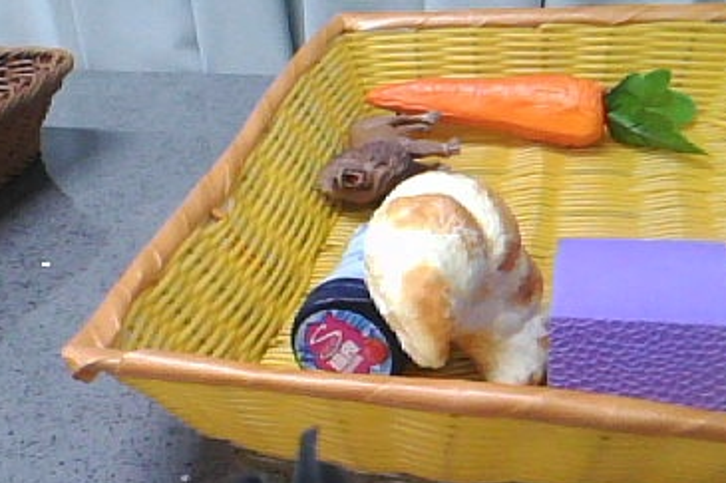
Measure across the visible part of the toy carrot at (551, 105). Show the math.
Actual size ≈ 19.1 cm
Opposite edges: (366, 96), (694, 112)
Size in the image = √((694 - 366)² + (112 - 96)²) = 328 px
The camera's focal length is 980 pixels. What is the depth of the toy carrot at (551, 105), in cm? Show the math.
Distance = focal length × actual size / size in the image = 980 × 19.1 / 328 = 57.1 cm
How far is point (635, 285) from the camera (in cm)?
33.8
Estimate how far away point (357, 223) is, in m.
0.53
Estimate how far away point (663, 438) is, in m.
0.29
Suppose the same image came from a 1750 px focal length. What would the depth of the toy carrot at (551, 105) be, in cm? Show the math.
Distance = focal length × actual size / size in the image = 1750 × 19.1 / 328 = 101.9 cm
